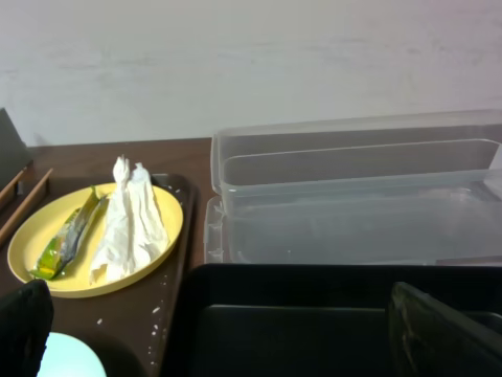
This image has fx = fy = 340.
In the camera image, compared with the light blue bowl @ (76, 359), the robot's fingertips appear higher.
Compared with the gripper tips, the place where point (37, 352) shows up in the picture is lower.
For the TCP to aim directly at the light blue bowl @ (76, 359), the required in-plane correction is 9.1 cm left and 12.4 cm down.
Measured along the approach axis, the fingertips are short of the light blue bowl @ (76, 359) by 8.2 cm.
